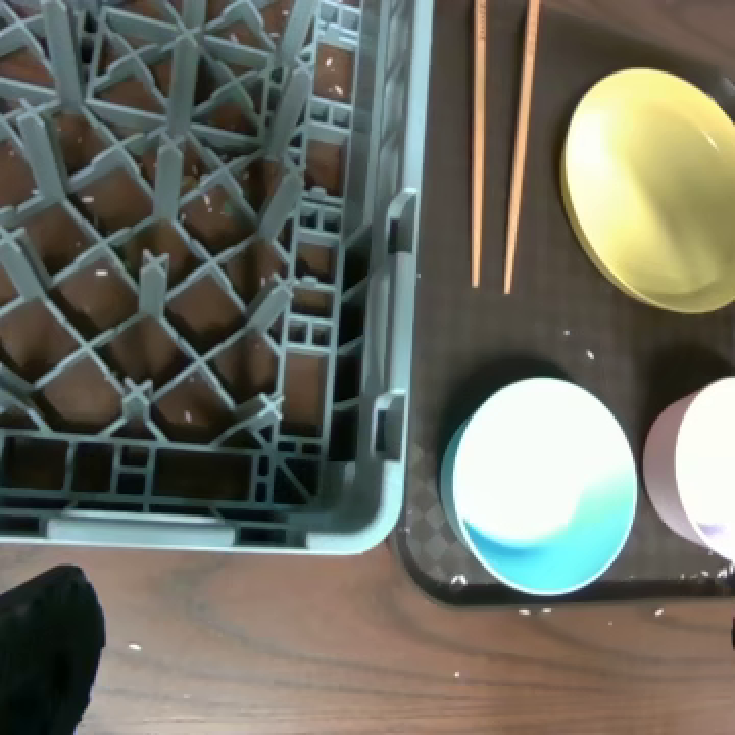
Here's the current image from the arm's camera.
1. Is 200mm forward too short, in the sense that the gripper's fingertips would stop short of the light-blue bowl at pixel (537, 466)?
yep
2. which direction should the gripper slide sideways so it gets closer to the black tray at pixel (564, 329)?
right
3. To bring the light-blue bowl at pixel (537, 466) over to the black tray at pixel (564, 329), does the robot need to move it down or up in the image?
up
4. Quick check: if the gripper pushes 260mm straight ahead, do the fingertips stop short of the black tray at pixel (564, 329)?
yep
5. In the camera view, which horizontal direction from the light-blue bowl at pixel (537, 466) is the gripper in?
left
